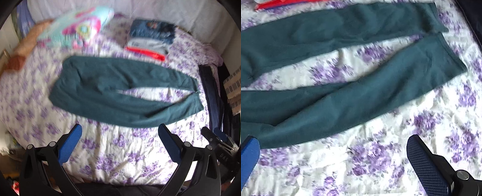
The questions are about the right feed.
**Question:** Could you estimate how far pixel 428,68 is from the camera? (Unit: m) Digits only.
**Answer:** 0.325

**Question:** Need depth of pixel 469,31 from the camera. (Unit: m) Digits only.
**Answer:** 0.363

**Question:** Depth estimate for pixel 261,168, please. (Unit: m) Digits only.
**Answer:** 0.266

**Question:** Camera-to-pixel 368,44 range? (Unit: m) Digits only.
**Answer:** 0.353

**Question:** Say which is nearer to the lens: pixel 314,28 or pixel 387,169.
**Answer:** pixel 387,169

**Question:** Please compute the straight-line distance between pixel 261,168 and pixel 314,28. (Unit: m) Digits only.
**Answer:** 0.304

